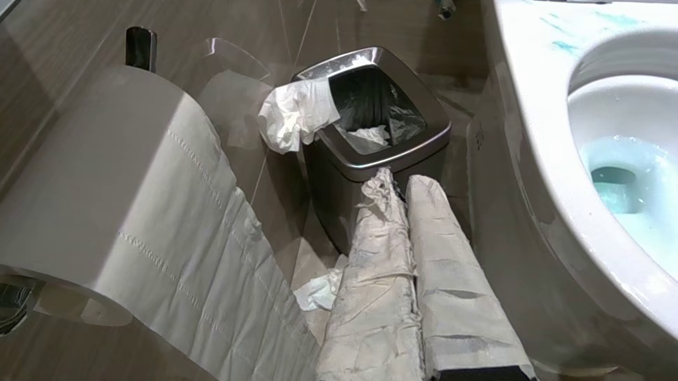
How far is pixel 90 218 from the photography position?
0.180 m

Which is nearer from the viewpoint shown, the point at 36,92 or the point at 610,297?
the point at 36,92

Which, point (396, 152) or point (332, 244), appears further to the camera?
point (332, 244)

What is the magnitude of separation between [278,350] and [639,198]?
1.764 feet

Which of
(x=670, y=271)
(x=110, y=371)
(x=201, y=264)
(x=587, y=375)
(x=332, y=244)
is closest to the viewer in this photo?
(x=201, y=264)

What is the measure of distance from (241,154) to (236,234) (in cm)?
27.7

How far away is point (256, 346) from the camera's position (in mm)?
323

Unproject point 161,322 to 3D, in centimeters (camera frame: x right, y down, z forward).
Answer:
(-8.2, 6.1, 21.2)

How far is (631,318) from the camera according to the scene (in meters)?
0.352

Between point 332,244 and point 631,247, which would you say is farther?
point 332,244

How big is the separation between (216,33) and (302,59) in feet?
1.160

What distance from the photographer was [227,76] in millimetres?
487

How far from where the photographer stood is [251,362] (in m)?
0.316

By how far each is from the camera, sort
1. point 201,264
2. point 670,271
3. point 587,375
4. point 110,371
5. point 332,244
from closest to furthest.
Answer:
point 201,264 → point 110,371 → point 670,271 → point 587,375 → point 332,244

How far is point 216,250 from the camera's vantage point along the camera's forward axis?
0.258m

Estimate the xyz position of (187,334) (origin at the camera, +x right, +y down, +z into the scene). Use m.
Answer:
(-0.078, 0.074, 0.235)

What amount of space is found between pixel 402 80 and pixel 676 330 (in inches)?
18.78

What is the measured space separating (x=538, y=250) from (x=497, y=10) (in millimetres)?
300

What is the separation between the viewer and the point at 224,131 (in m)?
0.490

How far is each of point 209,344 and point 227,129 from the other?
284mm

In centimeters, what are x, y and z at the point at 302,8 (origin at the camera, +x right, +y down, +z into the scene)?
(-6.0, -29.3, 76.2)

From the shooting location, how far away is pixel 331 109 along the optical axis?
61.2 centimetres

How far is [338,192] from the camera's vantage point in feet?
2.142
